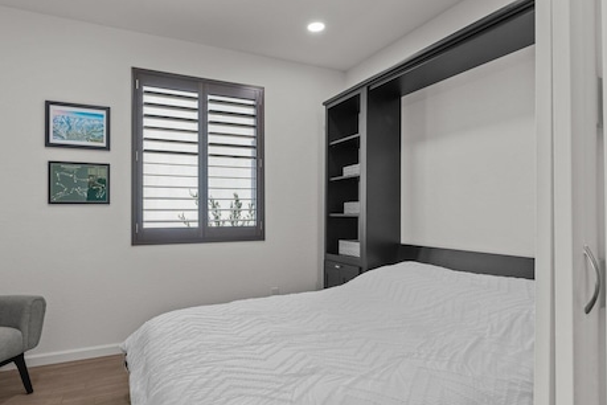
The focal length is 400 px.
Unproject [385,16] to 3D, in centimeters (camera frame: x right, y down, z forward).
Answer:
(61, -141, 317)

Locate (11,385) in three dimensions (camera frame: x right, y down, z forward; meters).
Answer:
(-2.00, 1.25, 2.52)

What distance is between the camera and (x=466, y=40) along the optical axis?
2.51 metres

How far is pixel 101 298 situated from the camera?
310 centimetres

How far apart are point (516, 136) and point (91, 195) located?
309 centimetres

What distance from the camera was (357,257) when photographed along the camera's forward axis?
11.2ft

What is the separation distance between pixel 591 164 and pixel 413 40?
280 cm

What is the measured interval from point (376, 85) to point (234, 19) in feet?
4.01

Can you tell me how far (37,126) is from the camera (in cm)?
294

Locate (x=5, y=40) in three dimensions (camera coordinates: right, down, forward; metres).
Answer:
(-2.22, -1.20, 2.87)

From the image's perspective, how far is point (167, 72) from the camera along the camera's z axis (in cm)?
343

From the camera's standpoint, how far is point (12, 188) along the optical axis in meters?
2.84

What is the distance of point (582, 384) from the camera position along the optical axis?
2.81ft

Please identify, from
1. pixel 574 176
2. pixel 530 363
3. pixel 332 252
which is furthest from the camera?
pixel 332 252

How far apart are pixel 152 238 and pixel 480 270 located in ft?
8.37

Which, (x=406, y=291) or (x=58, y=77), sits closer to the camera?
(x=406, y=291)

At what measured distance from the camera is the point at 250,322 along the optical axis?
6.55ft

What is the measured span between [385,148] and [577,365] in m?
2.68

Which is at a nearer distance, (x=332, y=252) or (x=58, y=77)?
(x=58, y=77)

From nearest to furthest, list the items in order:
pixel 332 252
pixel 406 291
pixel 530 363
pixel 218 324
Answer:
pixel 530 363 < pixel 218 324 < pixel 406 291 < pixel 332 252

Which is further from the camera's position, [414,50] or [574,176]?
[414,50]

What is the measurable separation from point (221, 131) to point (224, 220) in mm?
814

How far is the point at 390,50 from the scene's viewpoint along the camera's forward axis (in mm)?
3660
